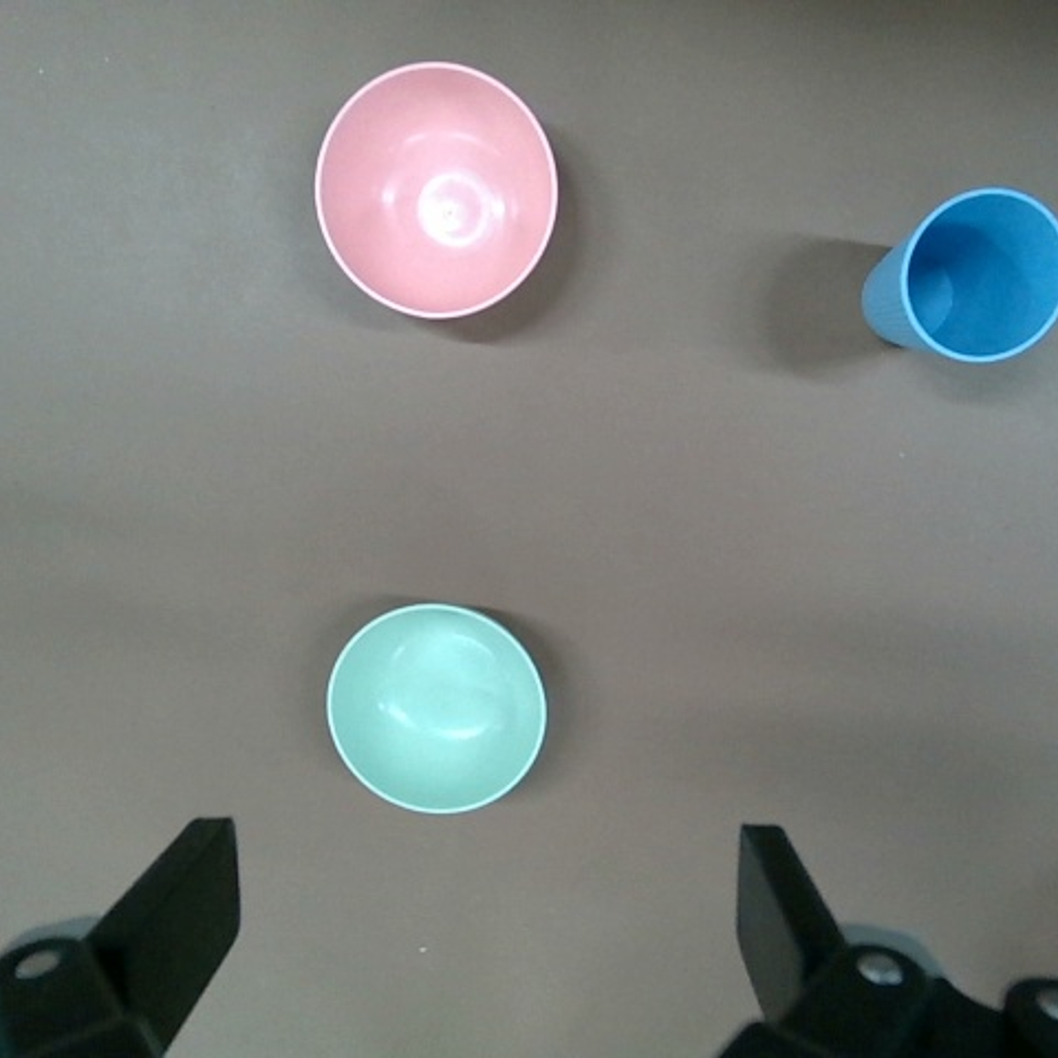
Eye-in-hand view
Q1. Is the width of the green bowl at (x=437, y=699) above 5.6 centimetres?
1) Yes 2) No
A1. 1) Yes

